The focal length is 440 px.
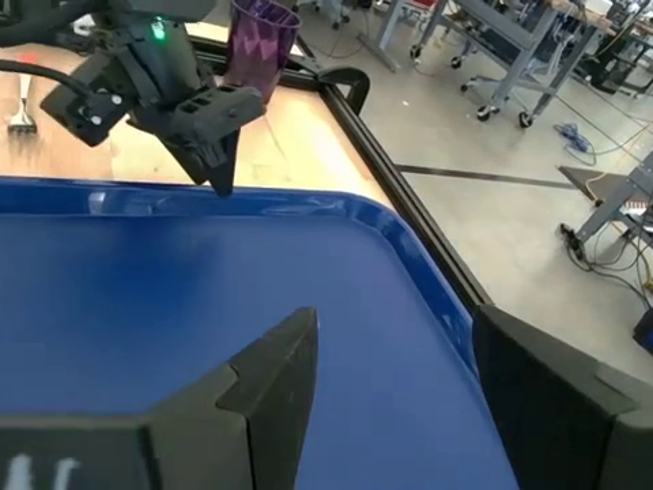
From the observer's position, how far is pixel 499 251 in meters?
2.132

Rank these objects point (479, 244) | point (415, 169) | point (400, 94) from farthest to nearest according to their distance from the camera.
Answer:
point (400, 94) → point (415, 169) → point (479, 244)

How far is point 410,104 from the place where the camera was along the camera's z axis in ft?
10.210

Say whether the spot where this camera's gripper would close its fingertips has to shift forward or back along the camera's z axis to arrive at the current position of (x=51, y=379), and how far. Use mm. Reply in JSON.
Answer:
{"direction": "forward", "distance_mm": 157}

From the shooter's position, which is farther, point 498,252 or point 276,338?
point 498,252

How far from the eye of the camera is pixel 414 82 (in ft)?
11.407

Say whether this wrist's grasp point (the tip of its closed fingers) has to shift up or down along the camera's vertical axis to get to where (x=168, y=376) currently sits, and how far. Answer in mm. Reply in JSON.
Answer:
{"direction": "down", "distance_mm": 67}

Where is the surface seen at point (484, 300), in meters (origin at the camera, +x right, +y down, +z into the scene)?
(0.159, 0.055, 0.428)

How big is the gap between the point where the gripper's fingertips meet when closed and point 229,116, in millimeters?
242

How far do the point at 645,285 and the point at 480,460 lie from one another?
2.714 m

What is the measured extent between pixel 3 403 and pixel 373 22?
4.392 metres

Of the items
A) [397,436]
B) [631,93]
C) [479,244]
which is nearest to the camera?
[397,436]

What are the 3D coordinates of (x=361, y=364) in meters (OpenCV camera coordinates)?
(0.028, 0.095, 0.347)

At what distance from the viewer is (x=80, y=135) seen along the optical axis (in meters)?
0.307

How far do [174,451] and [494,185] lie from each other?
111.29 inches

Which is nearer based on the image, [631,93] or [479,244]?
[479,244]

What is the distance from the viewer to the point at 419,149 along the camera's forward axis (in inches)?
103.96

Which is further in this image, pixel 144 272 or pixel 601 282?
pixel 601 282

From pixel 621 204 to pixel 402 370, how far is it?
8.392ft

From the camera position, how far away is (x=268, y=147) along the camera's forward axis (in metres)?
0.522

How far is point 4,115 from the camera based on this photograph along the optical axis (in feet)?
1.351

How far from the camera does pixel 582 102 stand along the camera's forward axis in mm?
4582

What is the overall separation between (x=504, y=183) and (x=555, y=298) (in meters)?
0.963

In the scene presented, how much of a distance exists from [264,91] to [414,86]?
3.100 metres

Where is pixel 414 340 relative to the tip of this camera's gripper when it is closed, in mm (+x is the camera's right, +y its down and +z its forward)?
(61, 66, 275)

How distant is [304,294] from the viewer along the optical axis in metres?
0.379

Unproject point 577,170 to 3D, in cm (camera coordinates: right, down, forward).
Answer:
(197.9, -58.5, 331.6)
